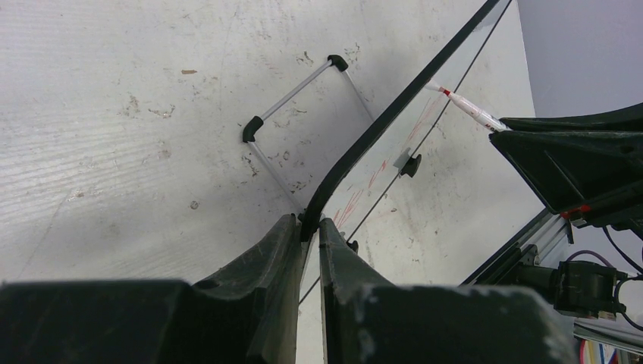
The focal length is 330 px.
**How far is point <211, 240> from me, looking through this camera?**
27.4 centimetres.

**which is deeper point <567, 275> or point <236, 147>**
Point <567, 275>.

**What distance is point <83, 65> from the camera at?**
22.7 centimetres.

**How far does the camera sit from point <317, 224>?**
13.0 centimetres.

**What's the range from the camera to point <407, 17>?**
44.9 centimetres.

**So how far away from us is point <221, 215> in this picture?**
28.1 centimetres.

